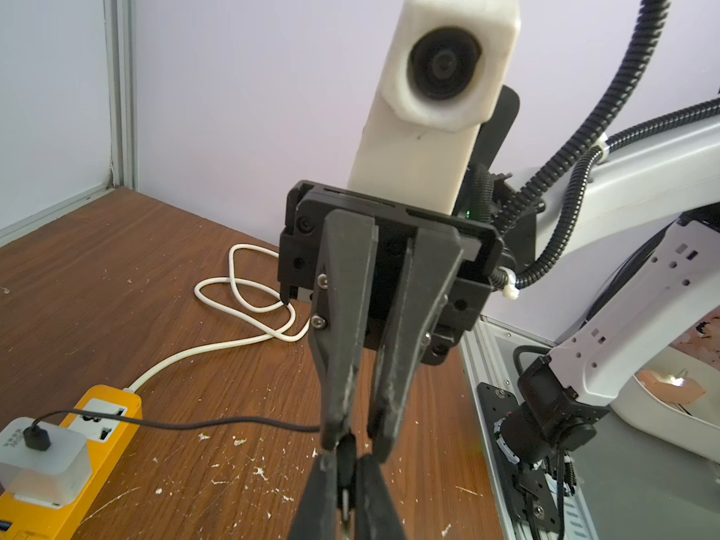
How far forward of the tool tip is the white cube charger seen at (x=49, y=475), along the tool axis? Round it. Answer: about 7 cm
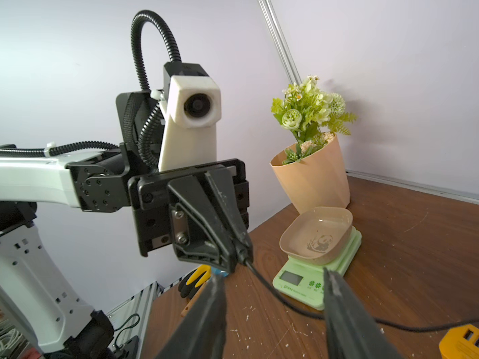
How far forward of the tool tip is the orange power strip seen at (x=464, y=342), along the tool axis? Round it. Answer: about 7 cm
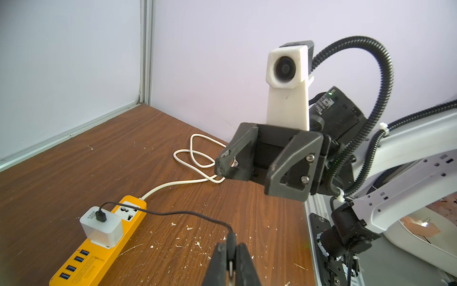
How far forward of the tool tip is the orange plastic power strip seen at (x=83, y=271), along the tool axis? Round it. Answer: about 8 cm
